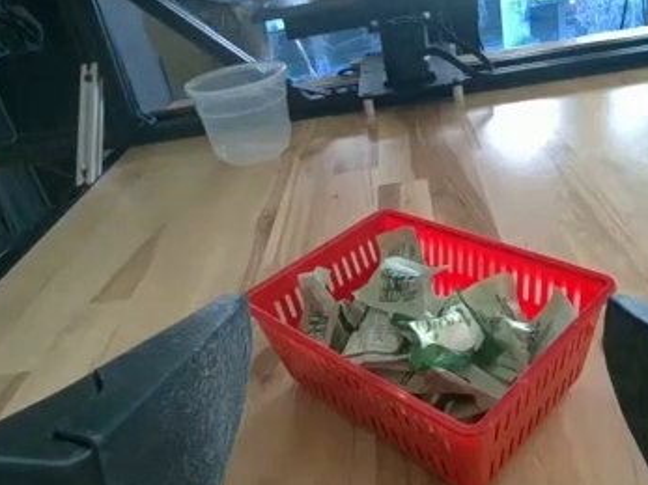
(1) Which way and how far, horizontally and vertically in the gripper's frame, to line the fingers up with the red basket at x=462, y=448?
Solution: 2.1 cm to the right / 10.8 cm down
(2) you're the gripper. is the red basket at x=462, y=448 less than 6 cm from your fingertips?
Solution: No
